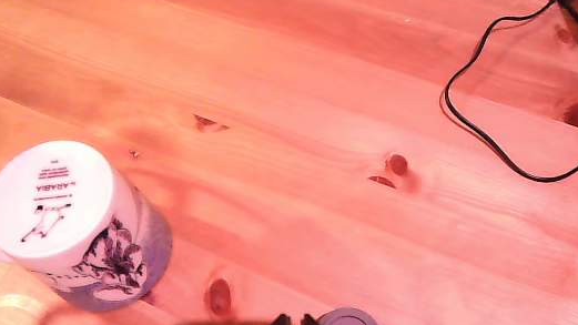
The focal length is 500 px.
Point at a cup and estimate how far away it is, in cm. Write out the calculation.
Pixel: (63, 216)
Edges: (46, 283), (111, 167)
Apparent size = √((111 − 46)² + (283 − 167)²) = 133 px
Actual size ≈ 7.3 cm
Distance = focal length × actual size ÷ apparent size = 500 × 7.3 ÷ 133 = 27.4 cm
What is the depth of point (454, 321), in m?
0.30
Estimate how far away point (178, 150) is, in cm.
37.4
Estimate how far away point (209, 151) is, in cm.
37.1
